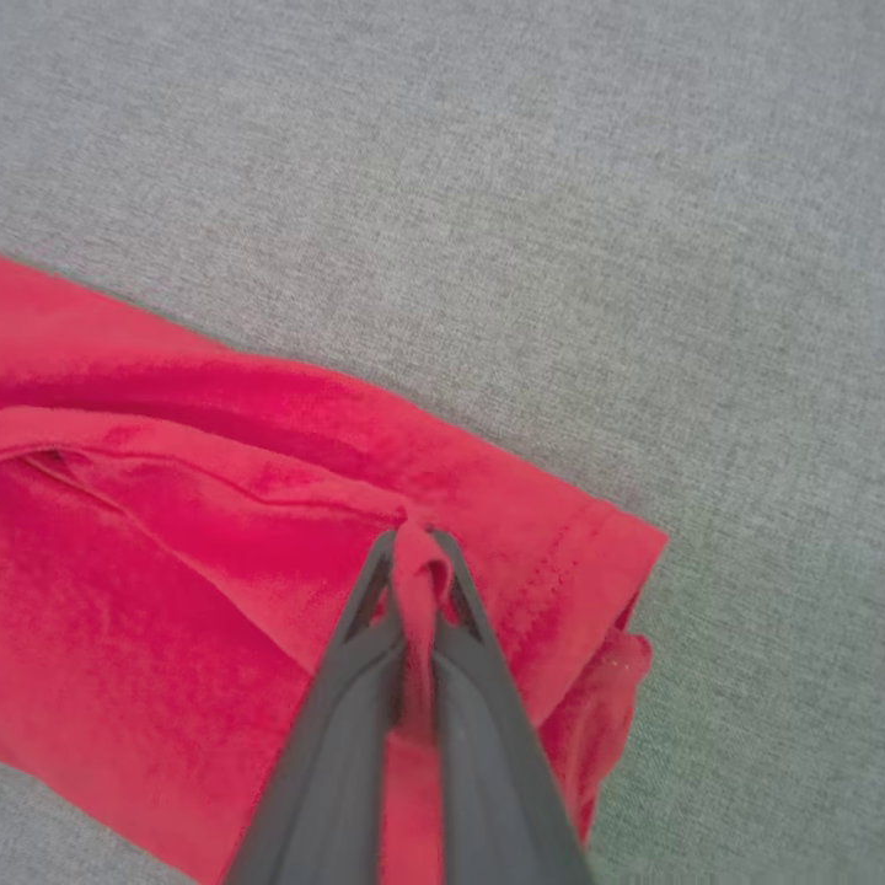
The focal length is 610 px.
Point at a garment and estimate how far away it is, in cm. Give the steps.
Position in the image: (28, 505)
Edges: (4, 760), (162, 320)
Apparent size = √((162 − 4)² + (760 − 320)²) = 468 px
Real size ≈ 12.0 cm
Depth = focal length × real size / apparent size = 610 × 12.0 / 468 = 15.6 cm
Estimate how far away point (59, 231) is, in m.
0.188
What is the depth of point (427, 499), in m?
0.139
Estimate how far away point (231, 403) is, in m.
0.153
